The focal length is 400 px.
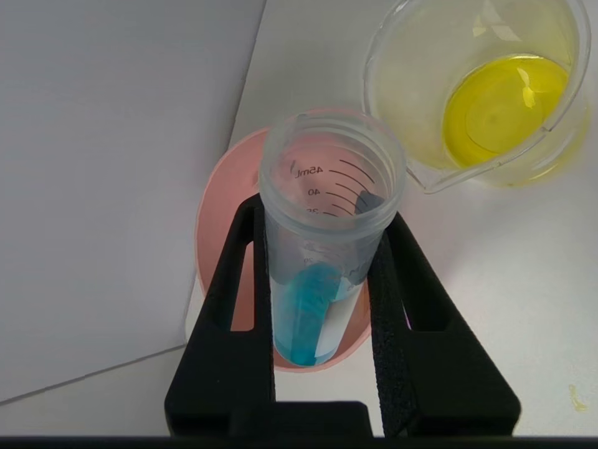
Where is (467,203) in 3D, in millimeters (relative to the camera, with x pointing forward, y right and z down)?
(260, 107, -13)

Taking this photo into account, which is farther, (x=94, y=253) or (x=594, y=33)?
(x=94, y=253)

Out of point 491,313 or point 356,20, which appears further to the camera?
point 356,20

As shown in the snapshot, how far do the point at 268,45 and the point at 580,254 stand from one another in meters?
0.28

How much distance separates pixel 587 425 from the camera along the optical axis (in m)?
0.23

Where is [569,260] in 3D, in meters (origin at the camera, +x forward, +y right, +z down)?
(0.229, 0.150, 0.020)

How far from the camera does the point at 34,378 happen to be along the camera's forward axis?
0.30 metres

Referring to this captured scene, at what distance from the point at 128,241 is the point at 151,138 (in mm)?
86

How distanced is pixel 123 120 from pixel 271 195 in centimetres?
22.8

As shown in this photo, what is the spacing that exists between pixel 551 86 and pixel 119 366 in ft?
1.30

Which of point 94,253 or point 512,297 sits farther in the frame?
point 94,253

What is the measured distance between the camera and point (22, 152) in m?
0.24

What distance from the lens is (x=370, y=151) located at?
113 millimetres

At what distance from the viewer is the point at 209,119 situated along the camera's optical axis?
342mm

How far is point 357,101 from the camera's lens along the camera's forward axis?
0.968 feet

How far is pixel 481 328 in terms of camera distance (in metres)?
0.26

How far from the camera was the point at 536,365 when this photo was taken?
0.24 m
